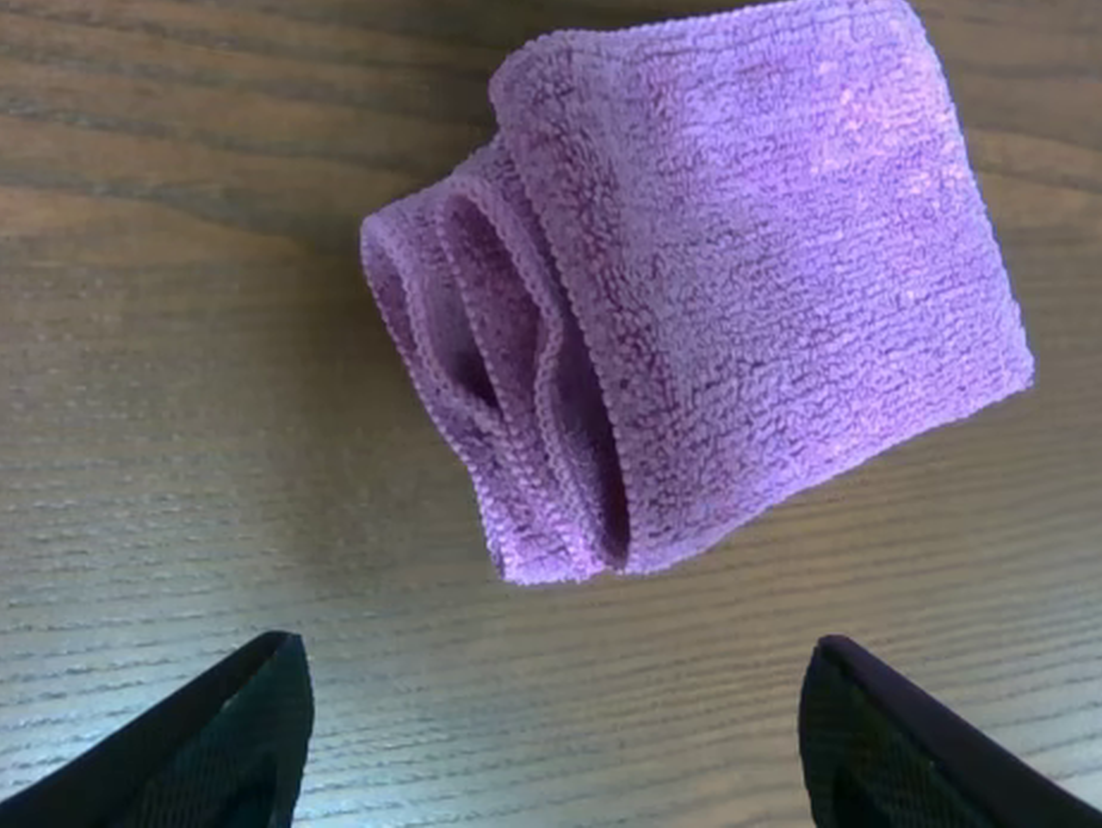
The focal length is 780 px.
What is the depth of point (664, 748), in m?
0.20
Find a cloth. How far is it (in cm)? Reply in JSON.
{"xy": [695, 299], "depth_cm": 14.8}
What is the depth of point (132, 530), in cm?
16.7
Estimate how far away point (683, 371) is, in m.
0.14
